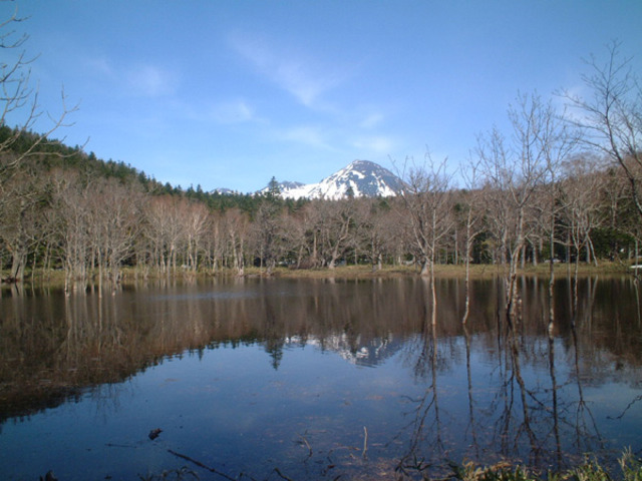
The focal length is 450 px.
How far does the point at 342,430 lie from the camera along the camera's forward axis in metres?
8.96

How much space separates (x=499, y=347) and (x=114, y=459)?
12.6 meters

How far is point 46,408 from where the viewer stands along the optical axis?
10.7 m

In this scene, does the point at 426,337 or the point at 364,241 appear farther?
the point at 364,241

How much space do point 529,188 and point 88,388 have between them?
56.2 ft

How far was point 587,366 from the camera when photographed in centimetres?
1283

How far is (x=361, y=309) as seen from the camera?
26719mm

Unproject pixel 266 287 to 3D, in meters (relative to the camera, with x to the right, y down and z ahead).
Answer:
(-5.56, 4.74, 45.28)

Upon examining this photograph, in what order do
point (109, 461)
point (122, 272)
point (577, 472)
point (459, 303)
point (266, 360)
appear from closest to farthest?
point (577, 472)
point (109, 461)
point (266, 360)
point (459, 303)
point (122, 272)

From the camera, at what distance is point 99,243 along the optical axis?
1636 inches

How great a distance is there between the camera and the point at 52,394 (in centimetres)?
1170

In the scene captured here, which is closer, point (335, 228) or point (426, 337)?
point (426, 337)

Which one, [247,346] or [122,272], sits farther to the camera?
[122,272]

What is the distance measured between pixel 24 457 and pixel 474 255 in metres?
69.2

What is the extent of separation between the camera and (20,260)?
5475 cm

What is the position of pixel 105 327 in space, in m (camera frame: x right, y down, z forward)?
(-10.54, 4.25, 21.80)

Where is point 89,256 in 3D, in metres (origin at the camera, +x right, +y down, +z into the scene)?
(-30.00, 2.02, 57.75)

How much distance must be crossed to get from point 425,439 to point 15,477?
7.12m

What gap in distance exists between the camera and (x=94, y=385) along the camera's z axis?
12500mm

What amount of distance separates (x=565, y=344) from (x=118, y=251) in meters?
42.3

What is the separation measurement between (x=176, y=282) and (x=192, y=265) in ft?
71.8

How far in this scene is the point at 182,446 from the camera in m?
8.44

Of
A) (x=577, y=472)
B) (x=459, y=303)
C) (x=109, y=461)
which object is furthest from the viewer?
(x=459, y=303)
